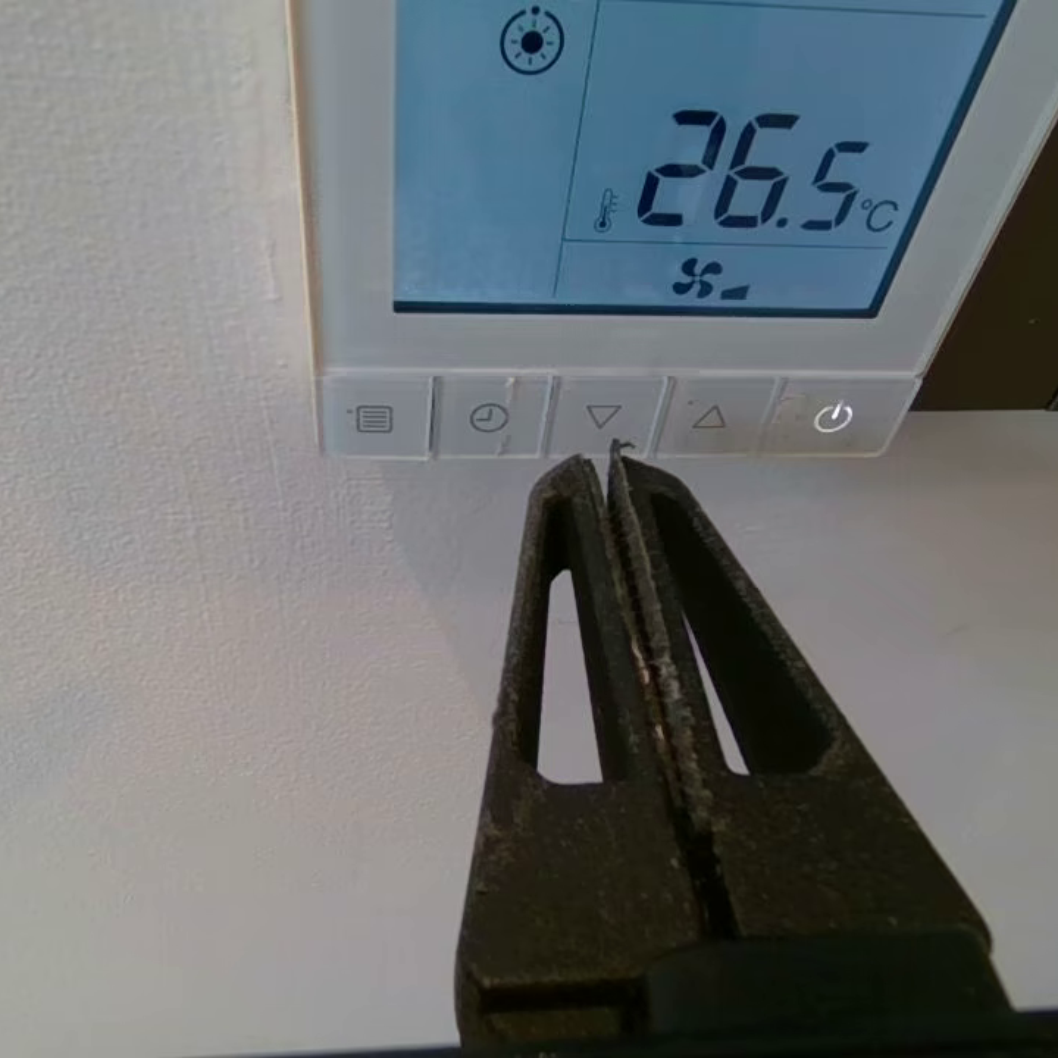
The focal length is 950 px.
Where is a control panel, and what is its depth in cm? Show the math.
Position in the image: (347, 221)
Edges: (307, 229), (998, 229)
Size in pixels = 998 - 307 = 691 px
Actual size ≈ 8.2 cm
Depth = focal length × actual size / size in pixels = 950 × 8.2 / 691 = 11.3 cm
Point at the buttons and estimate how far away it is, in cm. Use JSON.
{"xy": [612, 418], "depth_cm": 12.8}
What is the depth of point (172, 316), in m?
0.14
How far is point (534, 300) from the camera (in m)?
0.11
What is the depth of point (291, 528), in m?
0.17
